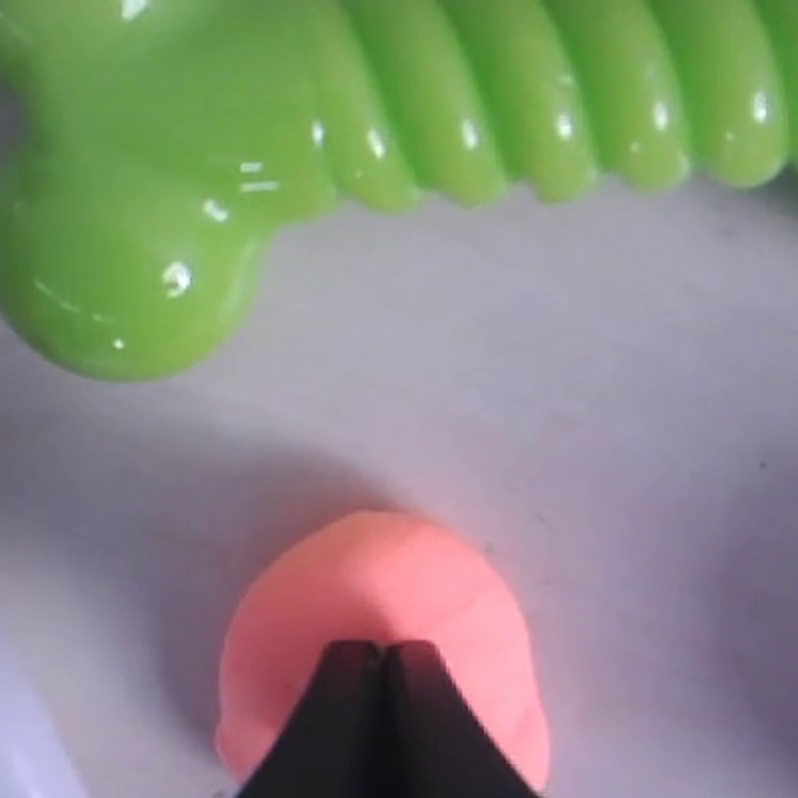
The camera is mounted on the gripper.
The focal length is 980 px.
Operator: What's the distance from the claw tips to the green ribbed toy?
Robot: approx 7.1 centimeters
